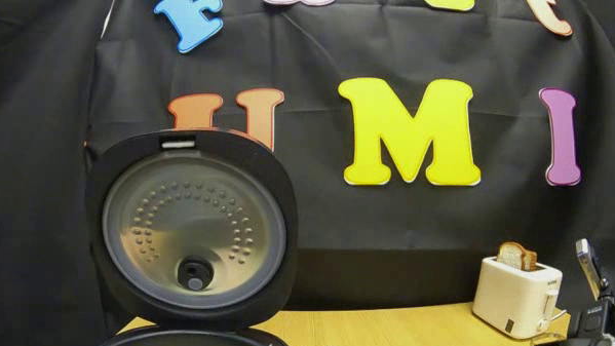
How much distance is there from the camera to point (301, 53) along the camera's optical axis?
0.777 meters

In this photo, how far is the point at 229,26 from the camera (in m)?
0.816

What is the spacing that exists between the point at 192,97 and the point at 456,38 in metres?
0.707

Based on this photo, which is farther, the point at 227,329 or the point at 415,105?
the point at 415,105

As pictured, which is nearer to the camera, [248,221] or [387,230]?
[248,221]

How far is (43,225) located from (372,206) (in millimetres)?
816

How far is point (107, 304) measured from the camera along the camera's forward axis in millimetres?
730

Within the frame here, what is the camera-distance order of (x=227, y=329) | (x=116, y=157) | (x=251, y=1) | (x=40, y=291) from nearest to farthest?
(x=116, y=157), (x=227, y=329), (x=40, y=291), (x=251, y=1)

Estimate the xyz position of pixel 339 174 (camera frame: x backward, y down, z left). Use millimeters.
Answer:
(-726, 1, -71)

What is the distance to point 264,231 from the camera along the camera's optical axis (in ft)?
0.975

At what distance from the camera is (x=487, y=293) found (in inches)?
23.21

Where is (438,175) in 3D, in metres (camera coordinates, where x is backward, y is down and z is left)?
(-0.694, -0.005, -0.296)

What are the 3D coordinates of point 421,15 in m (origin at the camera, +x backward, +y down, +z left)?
(-0.736, -0.476, -0.320)

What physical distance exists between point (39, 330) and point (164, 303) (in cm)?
65.1

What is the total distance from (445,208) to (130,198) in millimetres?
637

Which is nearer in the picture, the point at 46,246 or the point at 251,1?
the point at 46,246

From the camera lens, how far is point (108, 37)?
2.724 feet

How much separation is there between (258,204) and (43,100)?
2.611 feet

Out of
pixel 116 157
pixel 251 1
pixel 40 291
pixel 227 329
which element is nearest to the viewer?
pixel 116 157

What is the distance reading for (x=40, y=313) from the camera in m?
0.554

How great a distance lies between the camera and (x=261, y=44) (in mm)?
797

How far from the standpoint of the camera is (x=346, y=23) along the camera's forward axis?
764 millimetres

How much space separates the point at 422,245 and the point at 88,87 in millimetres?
1028
